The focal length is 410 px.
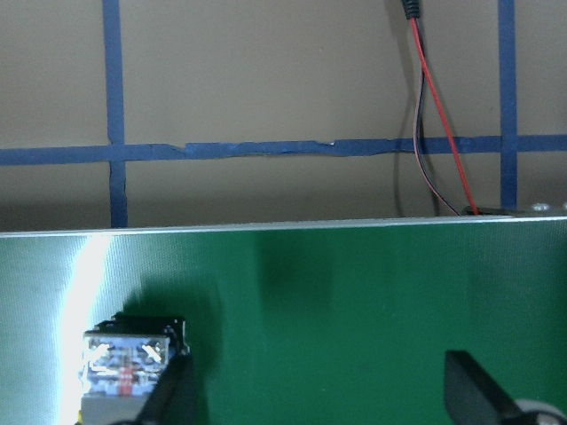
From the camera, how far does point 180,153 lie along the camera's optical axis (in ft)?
0.820

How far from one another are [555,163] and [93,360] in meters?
0.273

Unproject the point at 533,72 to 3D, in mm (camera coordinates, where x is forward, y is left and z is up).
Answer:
(246, -150, 84)

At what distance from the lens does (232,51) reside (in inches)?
9.71

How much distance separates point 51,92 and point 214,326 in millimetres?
176

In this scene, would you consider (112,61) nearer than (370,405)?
No

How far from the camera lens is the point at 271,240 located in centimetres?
18.3

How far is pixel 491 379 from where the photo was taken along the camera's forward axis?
0.122 m

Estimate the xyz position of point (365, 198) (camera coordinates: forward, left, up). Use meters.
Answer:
(0.251, -0.050, 0.009)

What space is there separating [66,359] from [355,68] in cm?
21.6

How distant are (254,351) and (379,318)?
0.058 m

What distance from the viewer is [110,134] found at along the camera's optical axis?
250mm

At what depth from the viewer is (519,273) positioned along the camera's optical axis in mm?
183

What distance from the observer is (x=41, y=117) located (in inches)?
9.82

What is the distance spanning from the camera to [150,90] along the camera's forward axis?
24.8cm

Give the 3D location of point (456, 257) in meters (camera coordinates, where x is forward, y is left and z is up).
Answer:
(0.183, -0.077, -0.020)

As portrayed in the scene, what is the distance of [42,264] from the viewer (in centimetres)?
18.4

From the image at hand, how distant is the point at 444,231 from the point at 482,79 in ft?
0.392

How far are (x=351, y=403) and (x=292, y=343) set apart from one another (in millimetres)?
38

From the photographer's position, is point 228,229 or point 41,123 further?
point 41,123

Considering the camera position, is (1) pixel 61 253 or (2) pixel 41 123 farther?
(2) pixel 41 123
